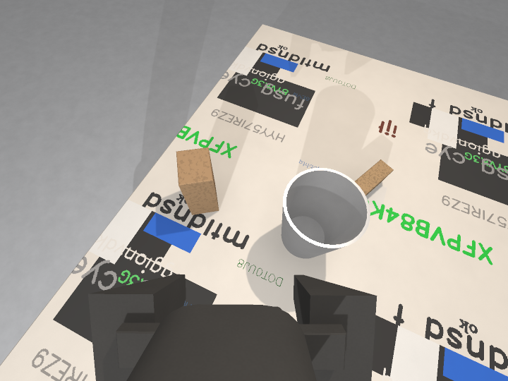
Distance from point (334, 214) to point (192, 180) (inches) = 6.5 in
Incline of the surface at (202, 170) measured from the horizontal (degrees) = 0 degrees
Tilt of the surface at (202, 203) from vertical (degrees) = 0 degrees
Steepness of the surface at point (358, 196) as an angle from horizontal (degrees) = 82 degrees
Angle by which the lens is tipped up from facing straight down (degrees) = 27 degrees
